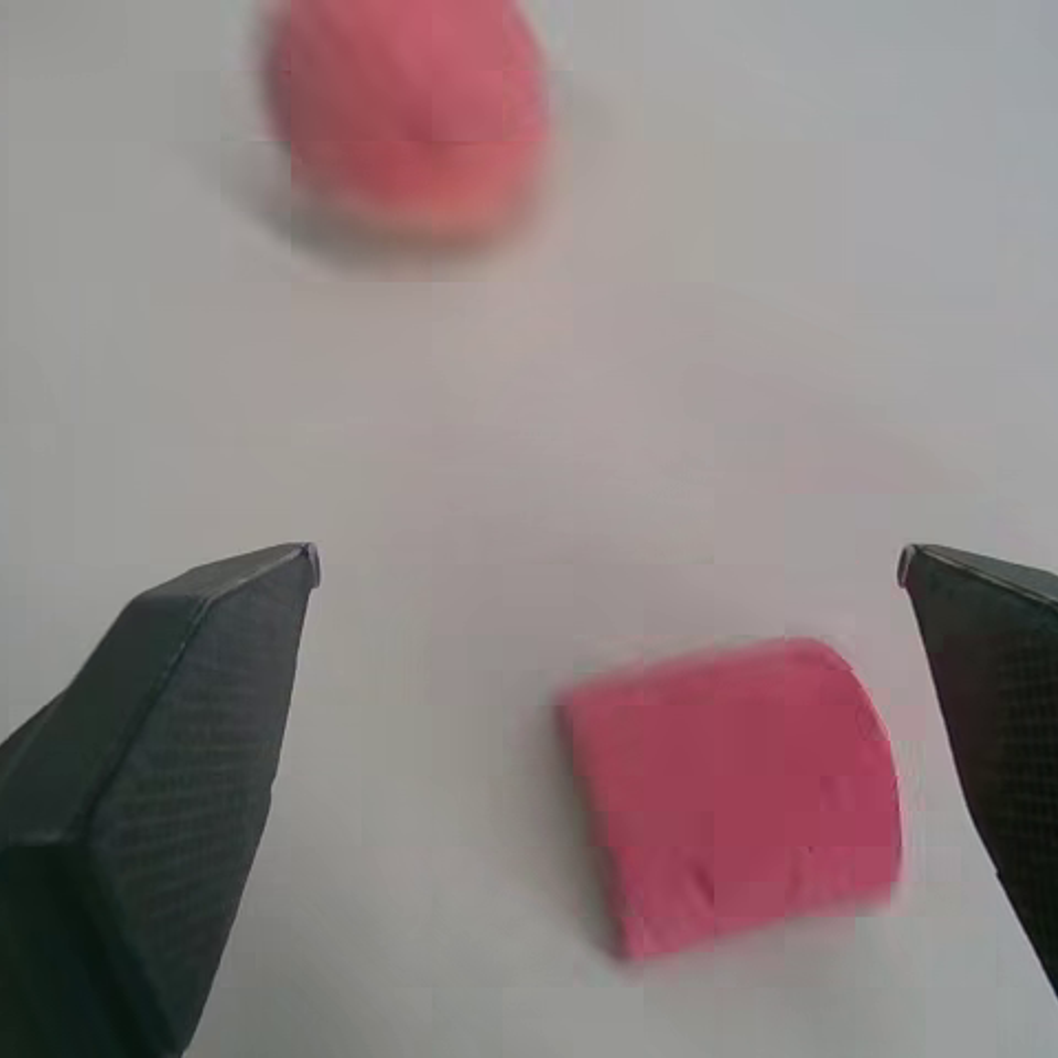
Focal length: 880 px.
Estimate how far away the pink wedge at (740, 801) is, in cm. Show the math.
Actual size ≈ 4.3 cm
Edge pixels: (705, 651), (769, 924)
Size in the image = √((769 - 705)² + (924 - 651)²) = 280 px
Depth = focal length · actual size / size in the image = 880 · 4.3 / 280 = 13.5 cm
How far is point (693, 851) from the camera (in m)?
0.132
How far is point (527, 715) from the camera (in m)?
0.155
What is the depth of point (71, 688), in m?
0.064
